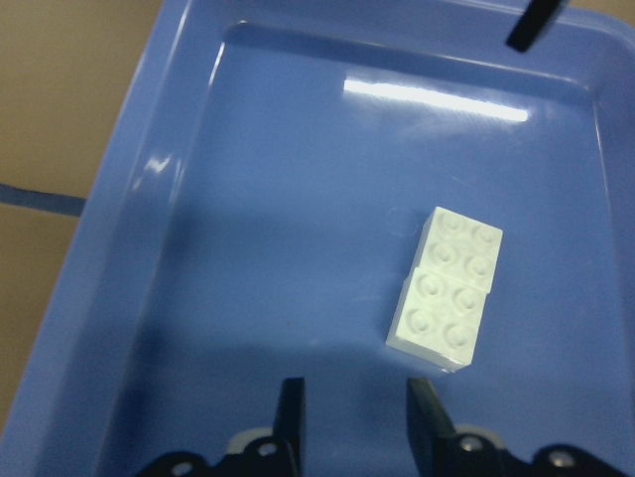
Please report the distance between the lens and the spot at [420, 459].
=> 13.9 centimeters.
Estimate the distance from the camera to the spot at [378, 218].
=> 22.7 centimeters.
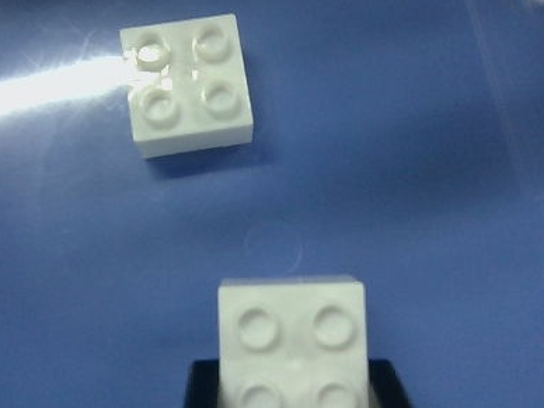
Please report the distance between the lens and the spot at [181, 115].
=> 16.8 centimeters.
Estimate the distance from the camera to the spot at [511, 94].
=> 19.4 centimeters.
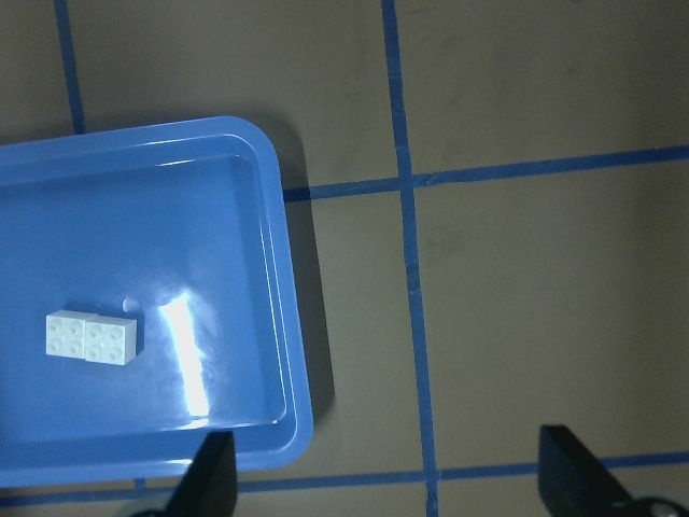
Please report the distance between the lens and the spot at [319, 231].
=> 38.3 centimeters.
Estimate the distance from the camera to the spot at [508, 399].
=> 39.5 centimeters.
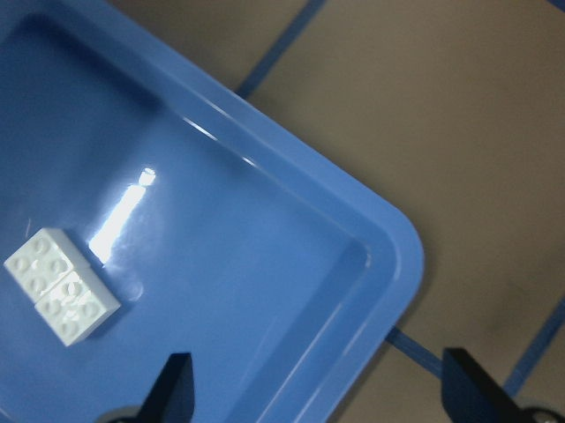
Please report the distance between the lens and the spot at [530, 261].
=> 24.9 centimeters.
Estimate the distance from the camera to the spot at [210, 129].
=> 25.9 centimeters.
